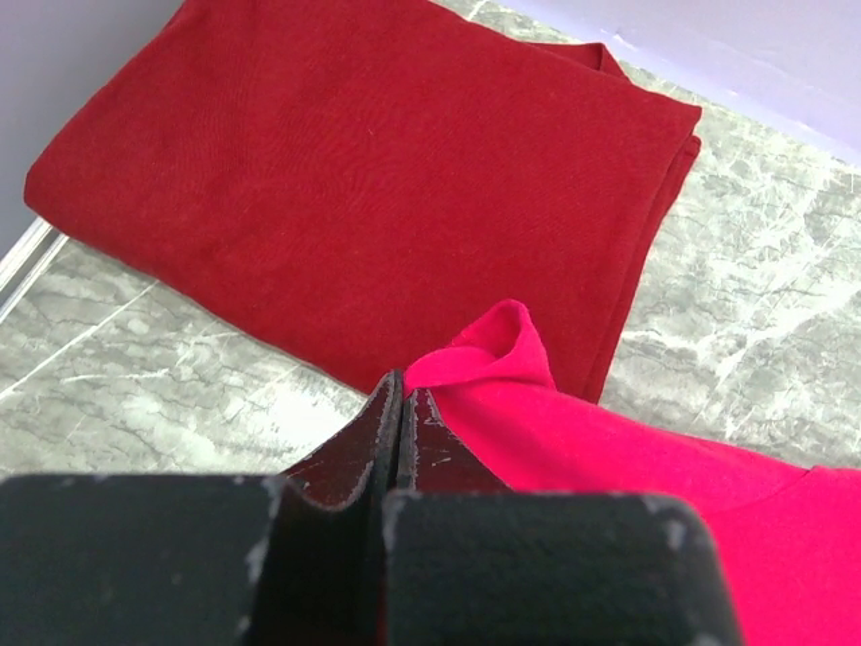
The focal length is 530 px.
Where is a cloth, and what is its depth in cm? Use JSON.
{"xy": [351, 174], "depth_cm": 24.6}
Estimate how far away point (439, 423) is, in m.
0.108
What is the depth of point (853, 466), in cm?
25.6
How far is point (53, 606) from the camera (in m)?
0.029
